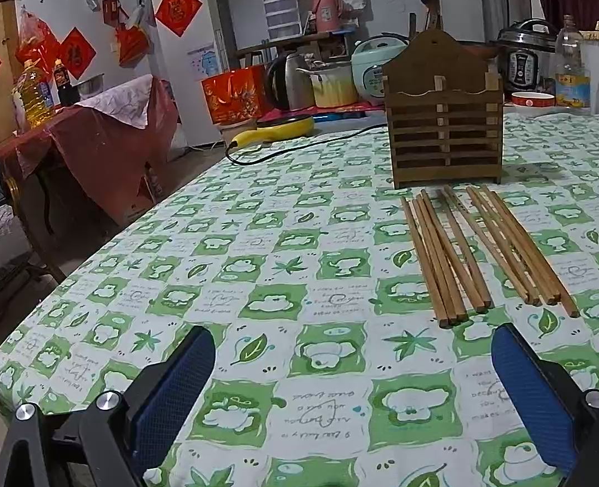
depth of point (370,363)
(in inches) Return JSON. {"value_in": 7.1}
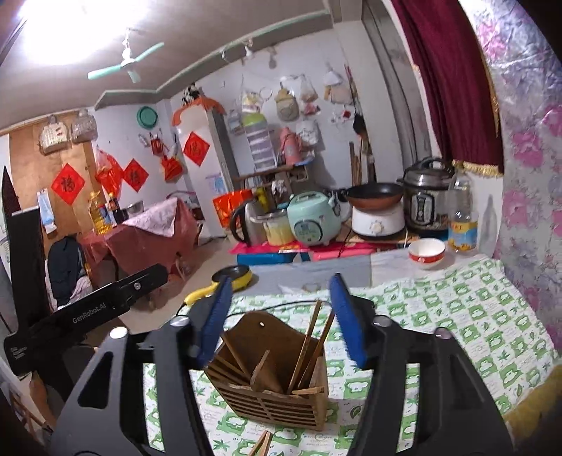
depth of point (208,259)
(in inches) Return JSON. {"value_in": 88.2}
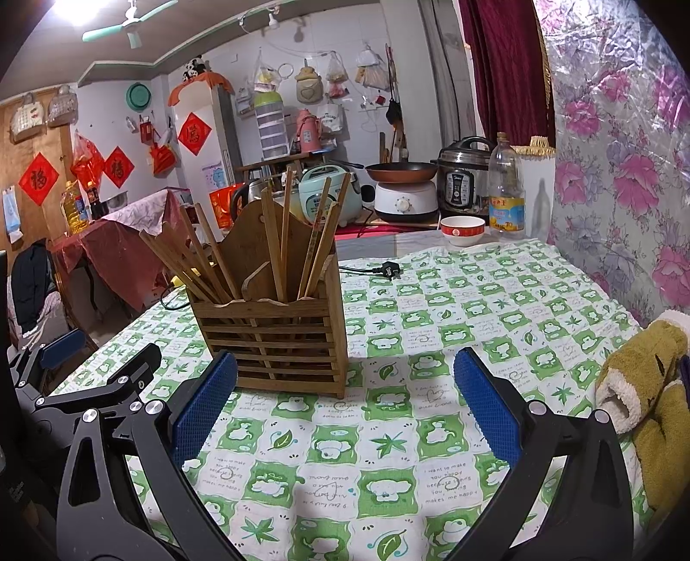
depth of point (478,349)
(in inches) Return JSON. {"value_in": 10.9}
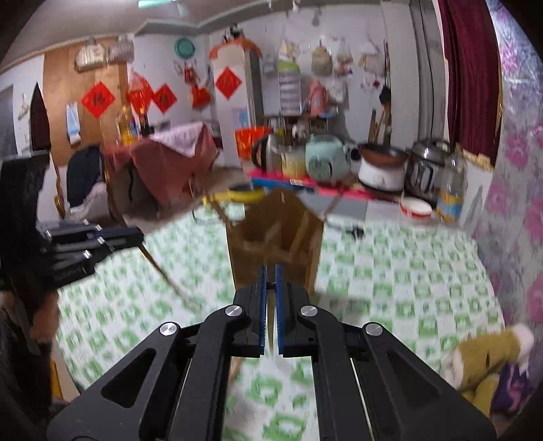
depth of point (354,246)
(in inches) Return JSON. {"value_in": 19.6}
